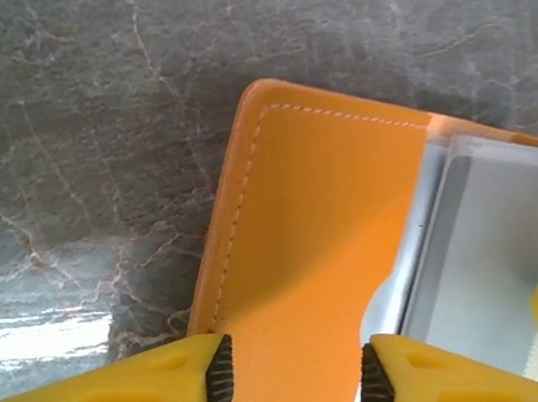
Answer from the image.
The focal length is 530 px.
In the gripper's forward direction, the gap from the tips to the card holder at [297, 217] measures one inch.
